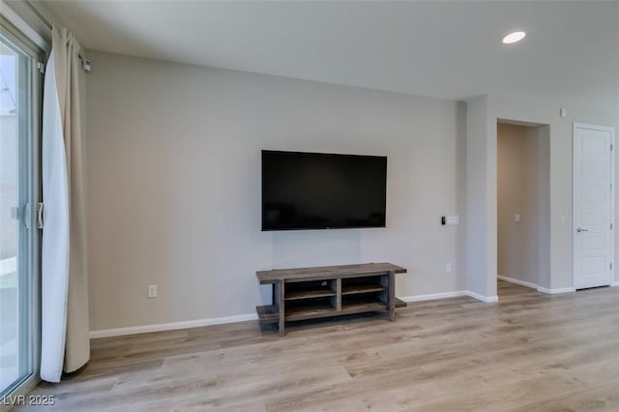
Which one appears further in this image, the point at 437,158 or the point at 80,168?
the point at 437,158

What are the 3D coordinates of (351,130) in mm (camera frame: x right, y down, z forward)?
(502, -905, 3539)

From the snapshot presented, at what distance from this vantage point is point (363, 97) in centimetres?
357

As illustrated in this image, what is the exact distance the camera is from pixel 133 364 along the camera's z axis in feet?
7.68

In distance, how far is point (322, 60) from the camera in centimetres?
287

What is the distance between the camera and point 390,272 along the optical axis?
3.21 metres

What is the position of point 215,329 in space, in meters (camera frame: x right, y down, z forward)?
(-0.95, 1.24, 2.98)

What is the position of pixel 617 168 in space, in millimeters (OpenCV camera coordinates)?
(4788, -579, 4613)

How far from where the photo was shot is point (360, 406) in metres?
1.87

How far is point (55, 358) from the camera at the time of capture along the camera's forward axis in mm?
2037

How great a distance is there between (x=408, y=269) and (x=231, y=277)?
2199mm

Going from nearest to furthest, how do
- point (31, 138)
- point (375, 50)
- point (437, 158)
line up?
1. point (31, 138)
2. point (375, 50)
3. point (437, 158)

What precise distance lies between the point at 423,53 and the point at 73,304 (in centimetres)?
352

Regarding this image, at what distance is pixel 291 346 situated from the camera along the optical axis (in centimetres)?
264

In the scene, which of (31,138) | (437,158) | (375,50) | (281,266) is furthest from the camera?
(437,158)

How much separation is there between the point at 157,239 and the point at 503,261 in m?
5.21

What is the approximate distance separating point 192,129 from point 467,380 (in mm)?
3208

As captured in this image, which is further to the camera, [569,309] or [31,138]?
[569,309]

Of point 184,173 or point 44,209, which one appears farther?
point 184,173

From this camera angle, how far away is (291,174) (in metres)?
3.06

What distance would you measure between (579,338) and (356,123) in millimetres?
3094

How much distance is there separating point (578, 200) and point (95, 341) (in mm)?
6225

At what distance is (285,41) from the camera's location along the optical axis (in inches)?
99.8
